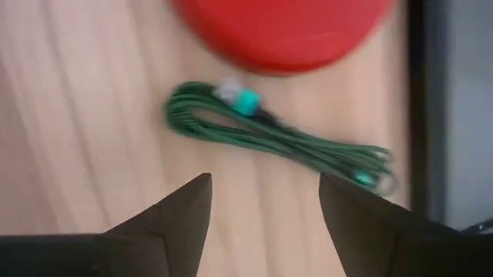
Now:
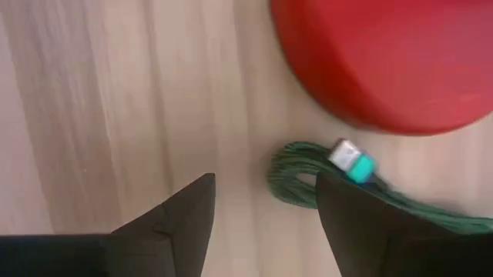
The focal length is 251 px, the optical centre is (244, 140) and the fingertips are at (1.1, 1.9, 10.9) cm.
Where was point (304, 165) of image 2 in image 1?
[191, 100]
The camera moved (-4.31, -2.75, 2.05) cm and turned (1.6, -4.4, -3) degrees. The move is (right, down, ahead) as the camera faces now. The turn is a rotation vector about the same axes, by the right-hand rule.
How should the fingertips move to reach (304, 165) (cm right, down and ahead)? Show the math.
Match in image 1: (191, 100)
Lens distortion: small
Corrected for the turn = (191, 100) rotated by (-1.6, 4.4, 3) degrees = (213, 105)
Parallax in x = 213 − 304 = -91 px
Pixels from centre = 213 − 244 = -31 px
Depth = (focal length × move right − pixels from centre × move ahead) / parallax = (251 × (-4.31) − (-31) × 2.05) / (-91) = (-1081.81 − (-63.55)) / (-91) = -1018.26 / (-91) = 11.2 cm
Right of the camera = (x − centre x) × depth / focal length = (304 − 244) × 11.2 / 251 = 2.7 cm
Down from the camera = (y − centre y) × depth / focal length = (165 − 140) × 11.2 / 251 = 1.1 cm
Offset = (right, down, depth) − fingertips = (2.7, 1.1, 11.2) − (1.1, 1.9, 10.9) = (1.6, -0.8, 0.3) cm
Between the fingers? maybe
